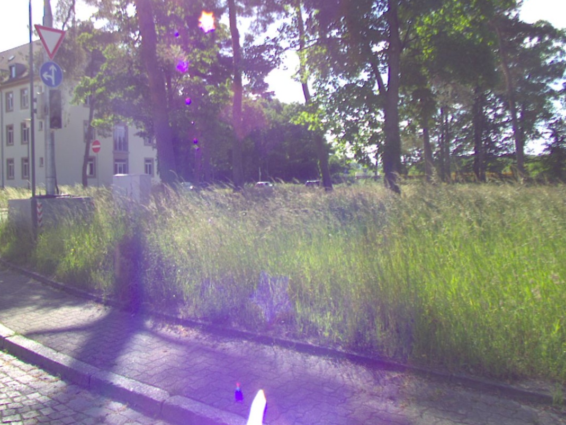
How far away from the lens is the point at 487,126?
85.4 m

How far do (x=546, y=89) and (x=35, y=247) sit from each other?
4518cm

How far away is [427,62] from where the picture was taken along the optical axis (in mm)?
22762

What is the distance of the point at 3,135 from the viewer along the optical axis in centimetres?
5228

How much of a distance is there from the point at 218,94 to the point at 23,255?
19521mm

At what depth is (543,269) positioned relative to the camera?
4.63 m

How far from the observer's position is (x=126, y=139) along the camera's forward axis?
55.4 meters

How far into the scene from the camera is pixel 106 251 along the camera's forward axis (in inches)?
287

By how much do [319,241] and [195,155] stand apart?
138ft

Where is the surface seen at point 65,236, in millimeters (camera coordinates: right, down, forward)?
(-3521, 399, 8206)

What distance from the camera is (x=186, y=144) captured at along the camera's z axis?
86.8ft

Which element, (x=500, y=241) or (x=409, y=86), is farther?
(x=409, y=86)

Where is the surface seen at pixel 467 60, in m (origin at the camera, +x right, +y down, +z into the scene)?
(6.02, -4.92, 18.45)

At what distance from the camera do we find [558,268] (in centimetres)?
446

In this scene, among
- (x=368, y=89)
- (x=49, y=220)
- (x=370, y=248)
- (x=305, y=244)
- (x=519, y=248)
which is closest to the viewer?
(x=519, y=248)

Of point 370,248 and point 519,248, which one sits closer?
point 519,248

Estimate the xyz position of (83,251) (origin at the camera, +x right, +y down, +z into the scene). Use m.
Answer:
(-2.90, 0.56, 7.39)

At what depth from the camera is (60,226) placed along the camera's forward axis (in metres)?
9.20

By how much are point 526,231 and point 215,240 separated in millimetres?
3122

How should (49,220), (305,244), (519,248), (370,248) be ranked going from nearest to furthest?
(519,248) < (370,248) < (305,244) < (49,220)

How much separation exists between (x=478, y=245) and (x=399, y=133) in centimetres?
1541

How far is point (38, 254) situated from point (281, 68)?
45.5 ft

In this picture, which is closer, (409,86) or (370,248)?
(370,248)
